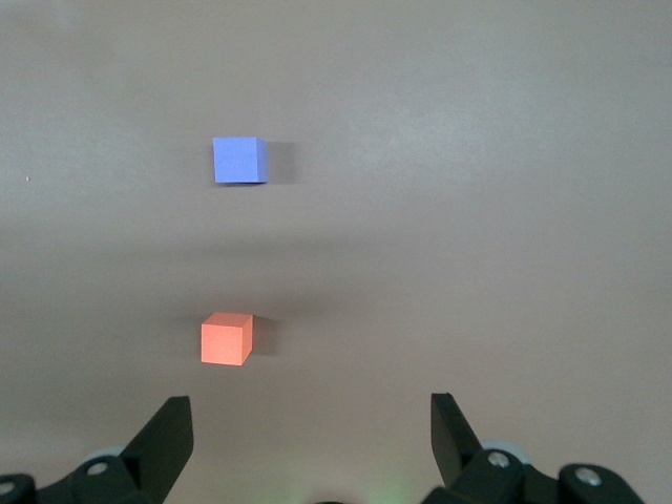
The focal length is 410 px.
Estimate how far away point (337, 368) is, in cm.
65.9
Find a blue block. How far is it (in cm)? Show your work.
Position in the image: (242, 156)
Endpoints: (214, 160), (267, 160)
Size in the image = 267 − 214 = 53 px
Actual size ≈ 7.2 cm
Depth = focal length × actual size ÷ size in the image = 410 × 7.2 ÷ 53 = 55.7 cm
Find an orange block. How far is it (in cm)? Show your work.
Position in the image: (225, 331)
Endpoints: (225, 363), (228, 313)
Size in the image = √((228 − 225)² + (363 − 313)²) = 50 px
Actual size ≈ 7.7 cm
Depth = focal length × actual size ÷ size in the image = 410 × 7.7 ÷ 50 = 63.1 cm
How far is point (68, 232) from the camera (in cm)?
64.2
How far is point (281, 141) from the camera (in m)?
0.60
